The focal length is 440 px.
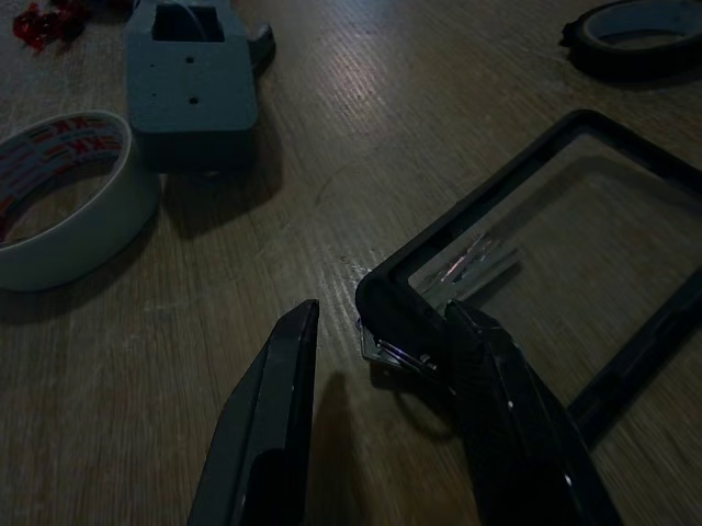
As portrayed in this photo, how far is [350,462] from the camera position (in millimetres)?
111

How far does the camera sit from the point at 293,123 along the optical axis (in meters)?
0.205

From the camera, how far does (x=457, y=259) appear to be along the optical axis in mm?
141

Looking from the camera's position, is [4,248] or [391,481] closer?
[391,481]

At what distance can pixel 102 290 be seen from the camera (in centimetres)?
16.5

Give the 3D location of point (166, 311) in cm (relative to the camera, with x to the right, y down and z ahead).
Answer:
(-6.5, 1.6, 15.4)

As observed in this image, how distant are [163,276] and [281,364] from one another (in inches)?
3.89

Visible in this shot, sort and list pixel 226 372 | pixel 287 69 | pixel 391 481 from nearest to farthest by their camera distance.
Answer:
pixel 391 481 → pixel 226 372 → pixel 287 69

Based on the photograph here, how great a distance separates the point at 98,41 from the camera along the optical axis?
309 millimetres

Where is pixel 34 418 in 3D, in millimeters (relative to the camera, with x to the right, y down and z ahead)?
(-101, 48, 138)

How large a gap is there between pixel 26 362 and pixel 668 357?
7.90 inches

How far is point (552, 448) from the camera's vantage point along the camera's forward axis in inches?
2.60

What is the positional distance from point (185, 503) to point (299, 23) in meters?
0.261

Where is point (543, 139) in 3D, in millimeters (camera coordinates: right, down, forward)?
(74, -49, 166)

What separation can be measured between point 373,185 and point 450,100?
60 millimetres

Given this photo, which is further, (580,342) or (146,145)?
(146,145)

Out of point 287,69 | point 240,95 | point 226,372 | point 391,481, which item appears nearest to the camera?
point 391,481

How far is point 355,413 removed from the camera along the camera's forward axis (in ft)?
0.387

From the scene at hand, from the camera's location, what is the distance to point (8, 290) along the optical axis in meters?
0.173

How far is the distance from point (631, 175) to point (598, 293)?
5.1cm

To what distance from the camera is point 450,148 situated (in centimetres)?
17.4

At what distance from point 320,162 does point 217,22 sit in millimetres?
85
